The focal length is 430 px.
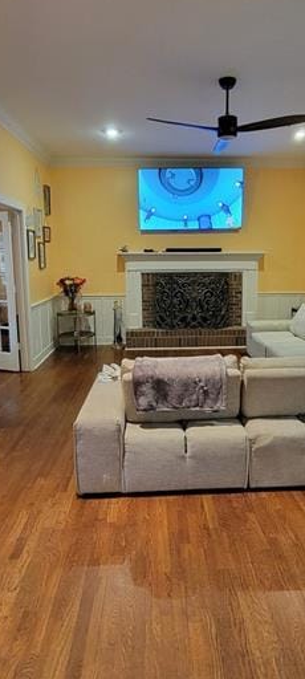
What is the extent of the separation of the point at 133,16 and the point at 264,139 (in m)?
3.19

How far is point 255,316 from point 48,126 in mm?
3912

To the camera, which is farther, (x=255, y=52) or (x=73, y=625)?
(x=255, y=52)

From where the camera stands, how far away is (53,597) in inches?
75.7

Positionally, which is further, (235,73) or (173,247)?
(173,247)

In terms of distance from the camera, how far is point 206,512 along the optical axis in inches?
97.9

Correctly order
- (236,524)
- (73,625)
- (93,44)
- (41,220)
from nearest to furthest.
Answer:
(73,625) → (236,524) → (93,44) → (41,220)

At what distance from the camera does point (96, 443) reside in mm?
2559

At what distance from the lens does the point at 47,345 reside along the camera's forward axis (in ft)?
20.5

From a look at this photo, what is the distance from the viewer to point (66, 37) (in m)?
2.79

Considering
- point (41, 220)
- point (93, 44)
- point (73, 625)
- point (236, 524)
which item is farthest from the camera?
point (41, 220)

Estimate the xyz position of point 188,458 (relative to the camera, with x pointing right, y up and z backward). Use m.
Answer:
(0.22, -0.69, -2.58)

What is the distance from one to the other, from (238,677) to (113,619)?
0.52m

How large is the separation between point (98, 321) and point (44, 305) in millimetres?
1013

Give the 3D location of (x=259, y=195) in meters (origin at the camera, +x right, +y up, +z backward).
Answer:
(1.66, 2.24, -6.57)

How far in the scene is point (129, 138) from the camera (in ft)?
17.2

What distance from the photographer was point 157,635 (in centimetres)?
172

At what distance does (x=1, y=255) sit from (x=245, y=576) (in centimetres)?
434

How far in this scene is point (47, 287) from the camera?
20.8 ft

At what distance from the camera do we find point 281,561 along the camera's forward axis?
208cm

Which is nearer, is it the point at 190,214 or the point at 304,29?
the point at 304,29

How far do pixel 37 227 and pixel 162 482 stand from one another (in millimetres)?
4157

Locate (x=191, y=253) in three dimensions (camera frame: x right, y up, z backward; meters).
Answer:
(0.59, 1.30, -6.47)
